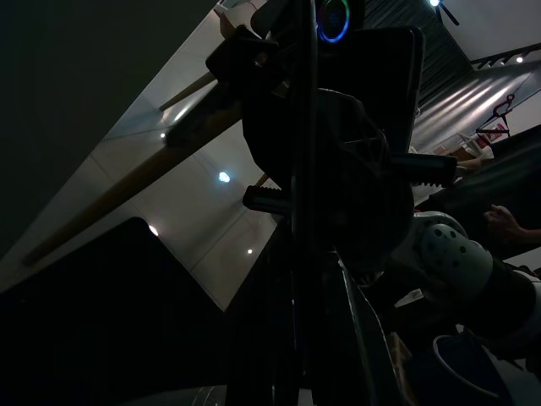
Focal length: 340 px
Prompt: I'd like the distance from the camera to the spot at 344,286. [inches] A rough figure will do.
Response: Approximately 3 in.

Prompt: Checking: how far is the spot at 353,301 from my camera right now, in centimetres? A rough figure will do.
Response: Approximately 7 cm.

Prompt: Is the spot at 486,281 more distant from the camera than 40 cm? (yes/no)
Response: No.

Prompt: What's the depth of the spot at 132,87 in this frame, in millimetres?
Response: Approximately 413 mm.

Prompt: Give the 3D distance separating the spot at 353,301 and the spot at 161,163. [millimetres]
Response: Approximately 588 mm.

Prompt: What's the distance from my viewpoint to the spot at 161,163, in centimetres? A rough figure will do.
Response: Approximately 61 cm.

